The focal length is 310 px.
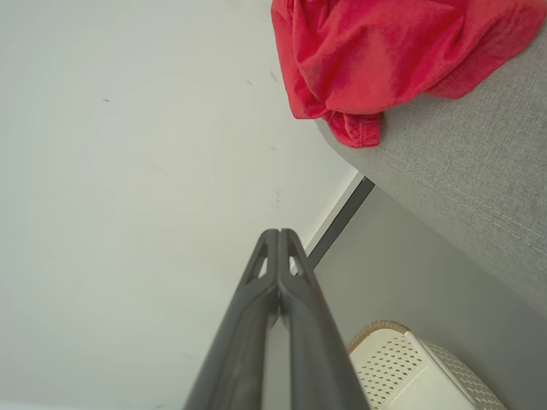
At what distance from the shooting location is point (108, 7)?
0.502 meters

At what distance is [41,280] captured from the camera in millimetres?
703

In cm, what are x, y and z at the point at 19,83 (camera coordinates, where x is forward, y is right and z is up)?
(52.6, -42.6, 20.5)

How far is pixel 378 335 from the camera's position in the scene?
43.2 cm

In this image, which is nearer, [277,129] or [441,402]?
[441,402]

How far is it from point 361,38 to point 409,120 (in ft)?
0.248

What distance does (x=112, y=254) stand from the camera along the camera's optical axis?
702 millimetres

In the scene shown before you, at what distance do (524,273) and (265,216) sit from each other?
1.911 feet

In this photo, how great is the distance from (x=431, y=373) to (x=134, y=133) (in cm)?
67.5

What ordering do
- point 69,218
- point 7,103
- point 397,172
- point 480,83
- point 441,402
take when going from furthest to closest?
point 69,218, point 7,103, point 441,402, point 397,172, point 480,83

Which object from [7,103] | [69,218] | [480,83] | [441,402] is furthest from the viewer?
[69,218]

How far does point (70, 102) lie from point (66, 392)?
2.870 feet

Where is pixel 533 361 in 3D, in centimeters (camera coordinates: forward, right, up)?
(34.7, 34.0, -20.4)

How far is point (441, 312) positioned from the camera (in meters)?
0.483

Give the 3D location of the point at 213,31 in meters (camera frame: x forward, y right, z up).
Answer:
(0.540, -0.102, 0.296)

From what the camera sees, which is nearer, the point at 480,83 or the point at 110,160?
the point at 480,83

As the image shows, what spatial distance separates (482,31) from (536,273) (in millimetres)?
138

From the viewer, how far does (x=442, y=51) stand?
177mm

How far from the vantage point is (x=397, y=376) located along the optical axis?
47.8cm

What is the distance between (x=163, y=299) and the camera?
78.7 cm

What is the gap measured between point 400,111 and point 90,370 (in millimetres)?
1056

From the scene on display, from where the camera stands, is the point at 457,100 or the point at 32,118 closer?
the point at 457,100

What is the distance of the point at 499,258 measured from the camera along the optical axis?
184 millimetres
